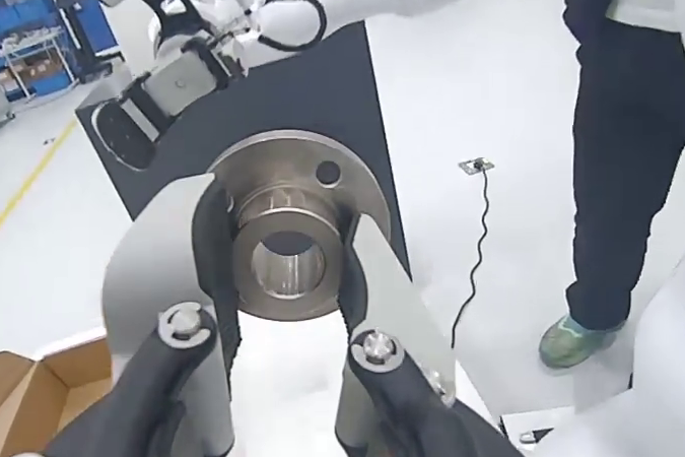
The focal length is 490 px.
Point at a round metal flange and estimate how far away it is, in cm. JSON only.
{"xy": [294, 187], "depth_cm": 13.5}
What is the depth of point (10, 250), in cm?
293.5
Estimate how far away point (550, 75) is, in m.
2.857
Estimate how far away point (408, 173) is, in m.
2.331
